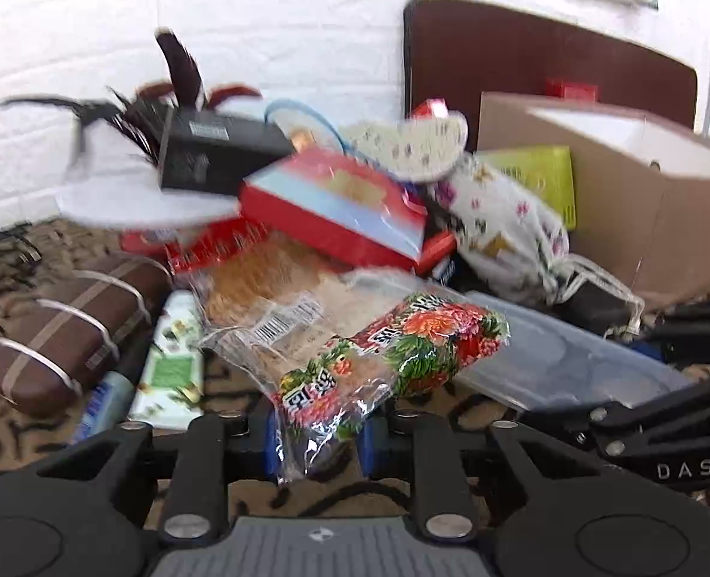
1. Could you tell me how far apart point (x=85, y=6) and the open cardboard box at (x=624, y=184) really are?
47.8cm.
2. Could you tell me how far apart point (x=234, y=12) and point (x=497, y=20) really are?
33.4cm.
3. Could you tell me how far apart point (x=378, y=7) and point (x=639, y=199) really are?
39.0cm.
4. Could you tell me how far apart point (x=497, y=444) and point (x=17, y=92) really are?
47.7cm.
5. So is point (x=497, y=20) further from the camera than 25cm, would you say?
Yes.
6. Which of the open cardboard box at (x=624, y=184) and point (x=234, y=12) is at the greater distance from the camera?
Point (x=234, y=12).
